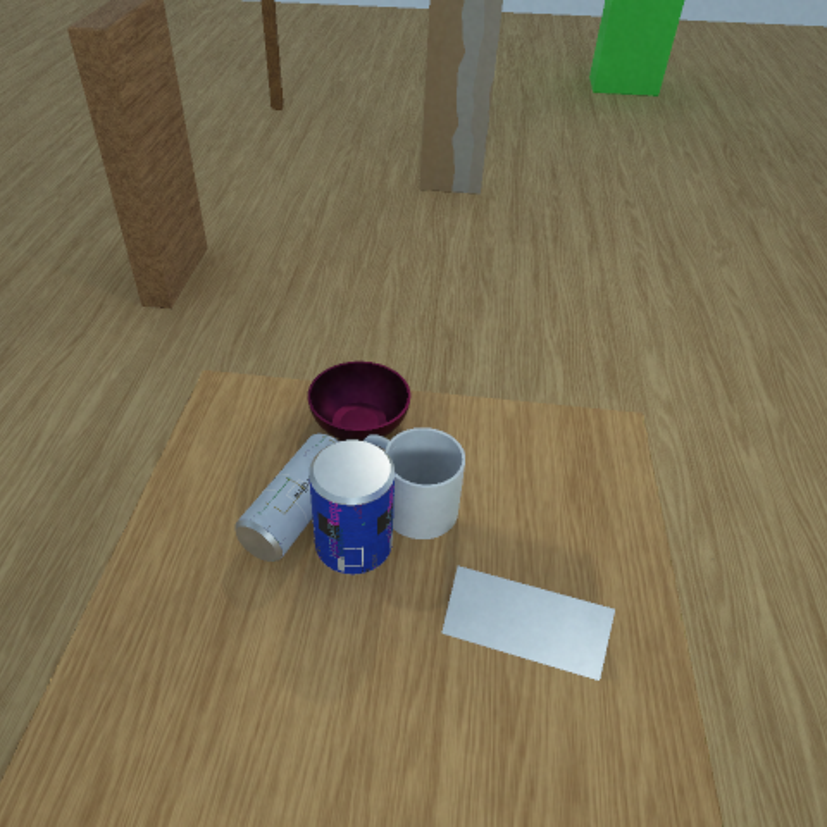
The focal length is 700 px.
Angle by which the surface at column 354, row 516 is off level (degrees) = 90
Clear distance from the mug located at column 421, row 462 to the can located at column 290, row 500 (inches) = 0.5
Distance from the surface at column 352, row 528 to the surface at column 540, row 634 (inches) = 7.2
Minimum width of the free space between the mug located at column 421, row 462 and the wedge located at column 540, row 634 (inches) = 2.4
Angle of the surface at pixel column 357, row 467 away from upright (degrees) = 90
